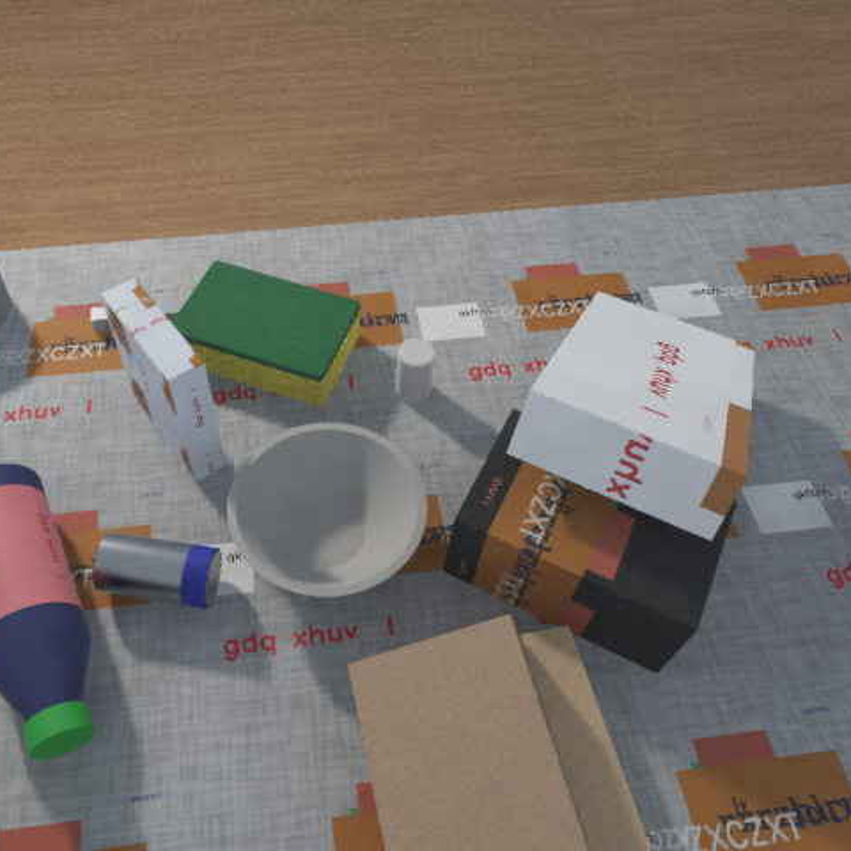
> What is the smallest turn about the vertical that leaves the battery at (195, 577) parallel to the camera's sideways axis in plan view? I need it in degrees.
Approx. 6 deg
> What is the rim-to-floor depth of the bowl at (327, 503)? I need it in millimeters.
Approx. 33 millimetres
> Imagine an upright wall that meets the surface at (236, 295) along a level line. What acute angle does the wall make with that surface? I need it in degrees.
Approx. 90 deg
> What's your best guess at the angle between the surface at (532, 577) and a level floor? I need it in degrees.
Approx. 90 deg
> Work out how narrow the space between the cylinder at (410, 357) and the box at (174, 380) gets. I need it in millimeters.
Approx. 120 millimetres
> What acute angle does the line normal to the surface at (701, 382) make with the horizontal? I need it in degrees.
Approx. 63 deg
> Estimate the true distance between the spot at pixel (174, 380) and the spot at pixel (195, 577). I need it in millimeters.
Approx. 103 millimetres
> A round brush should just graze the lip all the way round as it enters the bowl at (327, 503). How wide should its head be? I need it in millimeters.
Approx. 98 millimetres
